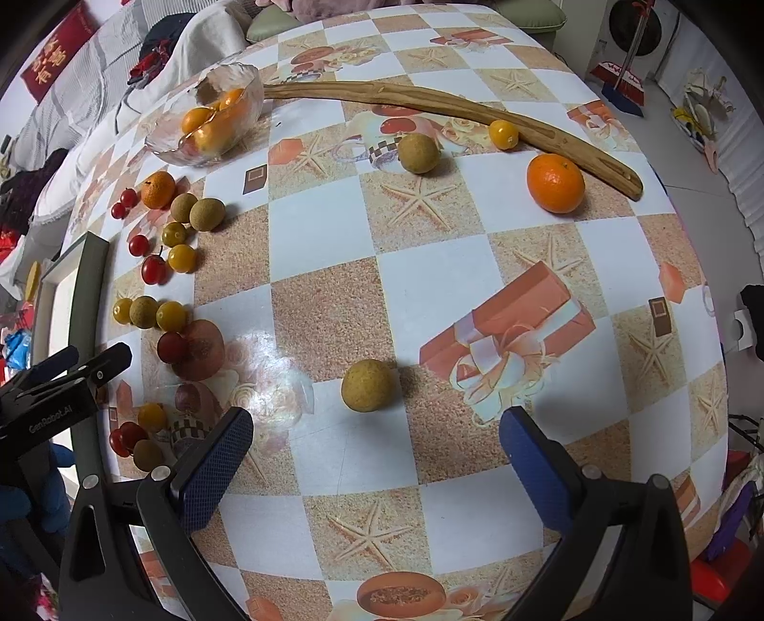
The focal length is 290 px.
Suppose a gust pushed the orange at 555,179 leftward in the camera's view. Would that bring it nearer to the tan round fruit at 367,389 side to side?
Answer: yes
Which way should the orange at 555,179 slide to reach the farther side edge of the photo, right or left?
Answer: left
